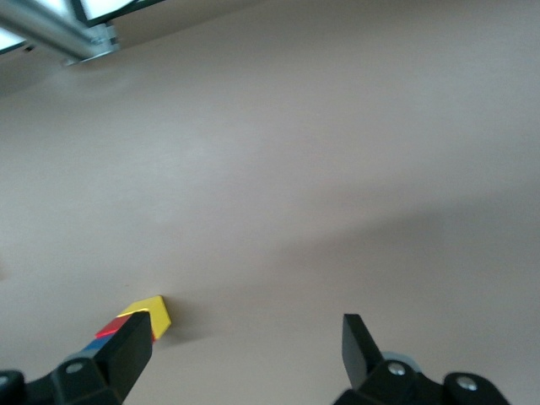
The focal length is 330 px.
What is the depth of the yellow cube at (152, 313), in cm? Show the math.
Physical size ≈ 6.8 cm
Edge pixels: (133, 302), (170, 324)
Apparent size = √((170 - 133)² + (324 - 302)²) = 43 px
Depth = focal length × physical size / apparent size = 330 × 6.8 / 43 = 52.2 cm
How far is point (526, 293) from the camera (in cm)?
46.7
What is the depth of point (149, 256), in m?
0.505
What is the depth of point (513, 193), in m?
0.452
